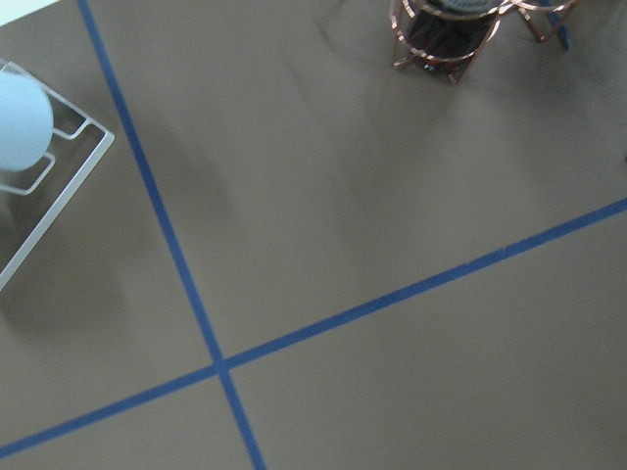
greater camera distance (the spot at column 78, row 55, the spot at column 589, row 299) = the spot at column 78, row 55
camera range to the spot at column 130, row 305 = 41 centimetres
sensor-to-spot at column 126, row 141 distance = 42 centimetres
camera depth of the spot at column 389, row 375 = 38 centimetres
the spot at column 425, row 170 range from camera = 40 centimetres
